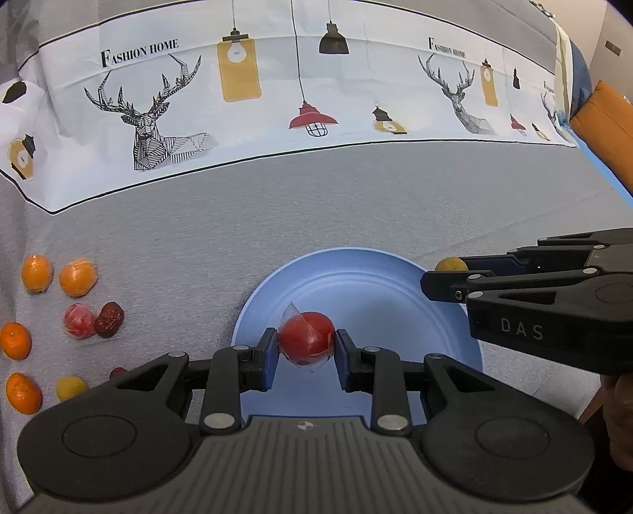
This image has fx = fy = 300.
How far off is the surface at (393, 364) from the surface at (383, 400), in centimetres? 2.4 cm
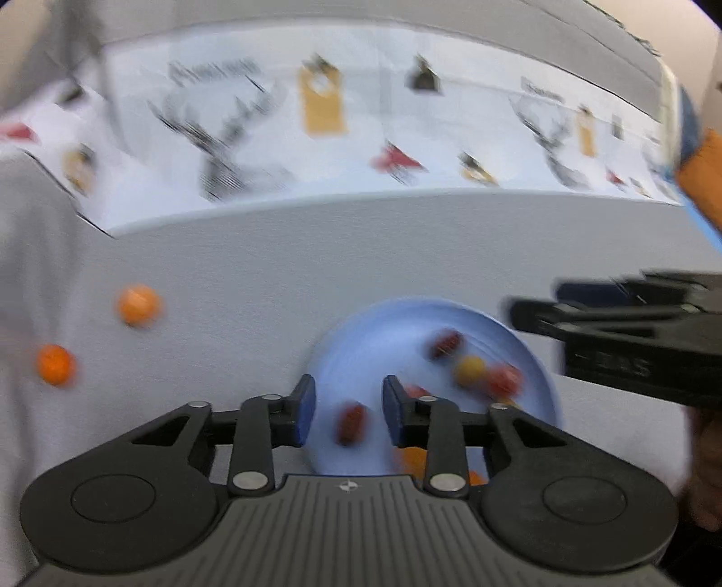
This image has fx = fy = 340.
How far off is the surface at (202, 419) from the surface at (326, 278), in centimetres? 24.6 cm
